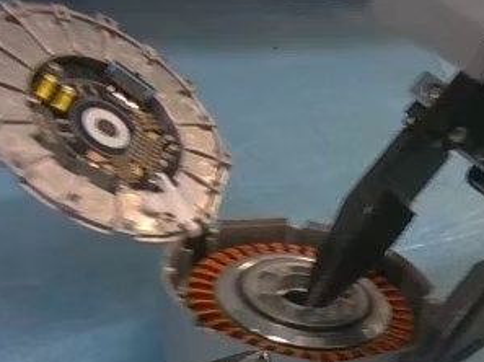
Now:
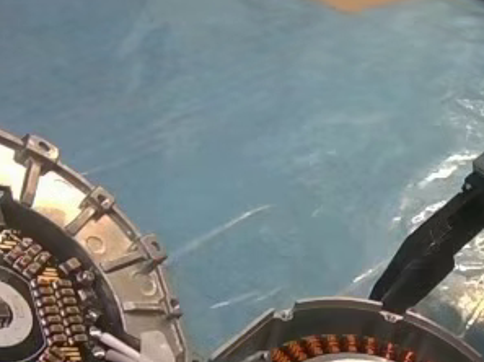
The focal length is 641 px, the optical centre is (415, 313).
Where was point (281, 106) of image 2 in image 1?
out of view
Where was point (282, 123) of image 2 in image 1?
out of view
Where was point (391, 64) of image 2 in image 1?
out of view
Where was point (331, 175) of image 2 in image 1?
out of view
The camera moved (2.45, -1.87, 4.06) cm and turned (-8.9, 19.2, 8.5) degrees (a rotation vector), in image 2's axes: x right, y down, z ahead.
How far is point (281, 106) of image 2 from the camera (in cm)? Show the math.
In image 1: out of view, so can't triangulate
Depth ≈ 35.8 cm
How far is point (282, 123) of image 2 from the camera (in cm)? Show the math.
In image 1: out of view, so can't triangulate
Depth ≈ 34.5 cm
